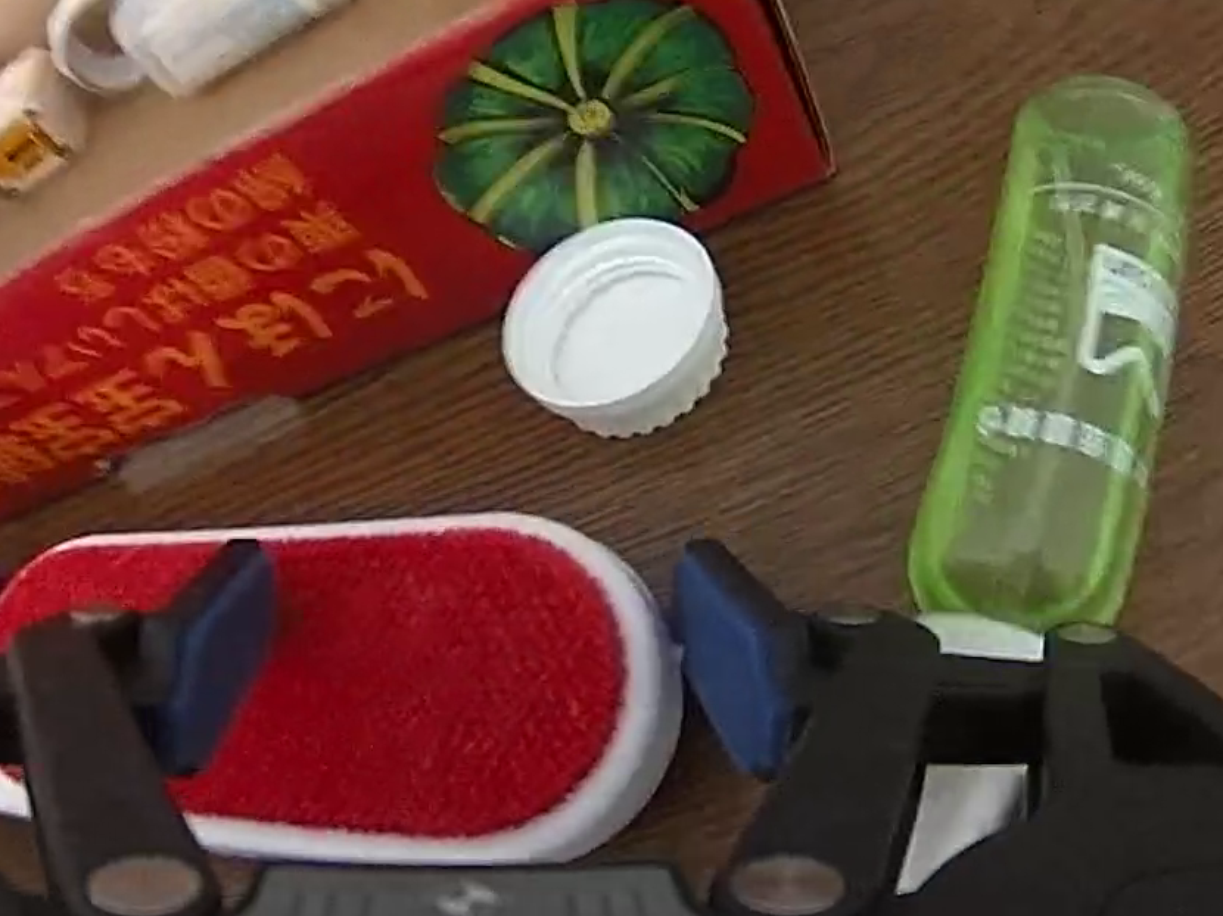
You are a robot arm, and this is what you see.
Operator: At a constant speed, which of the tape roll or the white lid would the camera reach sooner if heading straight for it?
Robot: the white lid
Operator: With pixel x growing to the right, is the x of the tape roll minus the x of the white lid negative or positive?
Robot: negative
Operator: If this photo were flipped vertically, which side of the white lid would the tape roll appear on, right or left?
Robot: left
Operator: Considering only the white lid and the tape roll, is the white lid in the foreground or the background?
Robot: the foreground
